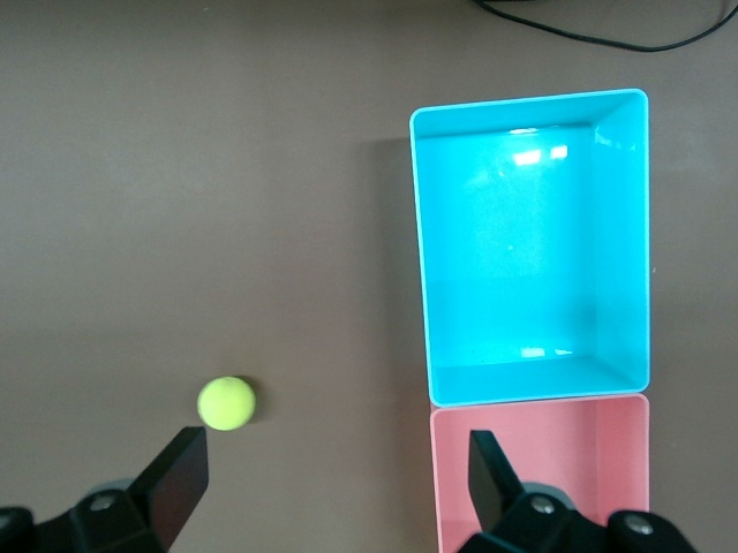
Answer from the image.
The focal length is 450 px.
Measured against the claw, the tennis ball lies left.
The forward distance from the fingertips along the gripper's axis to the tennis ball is 0.383 meters.
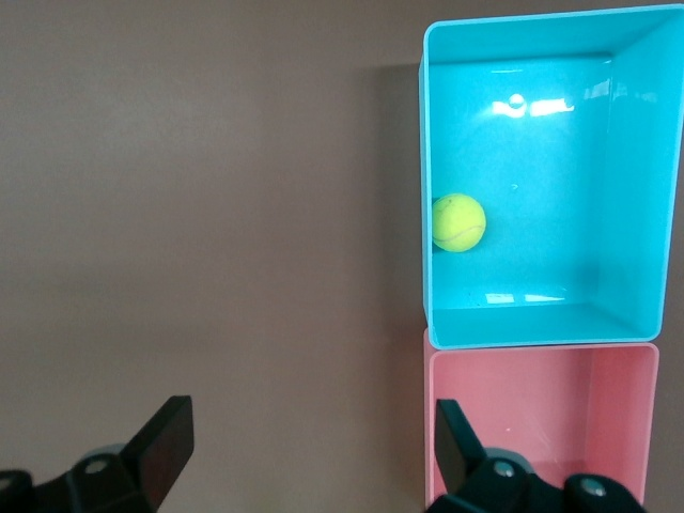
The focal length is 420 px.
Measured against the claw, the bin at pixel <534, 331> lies right.
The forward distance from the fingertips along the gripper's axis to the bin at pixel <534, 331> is 0.287 meters.
